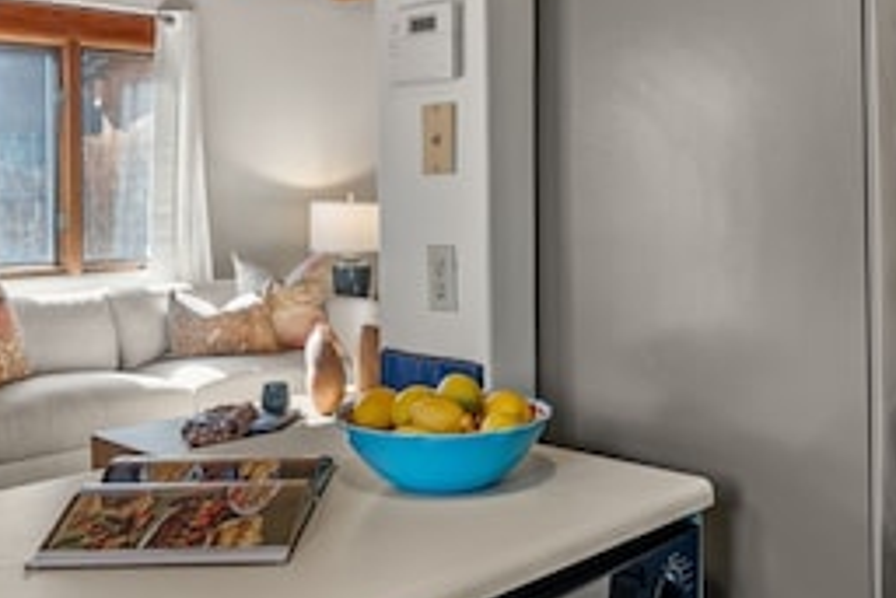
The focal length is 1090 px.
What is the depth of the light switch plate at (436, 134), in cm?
184.1
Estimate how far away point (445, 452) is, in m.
1.415
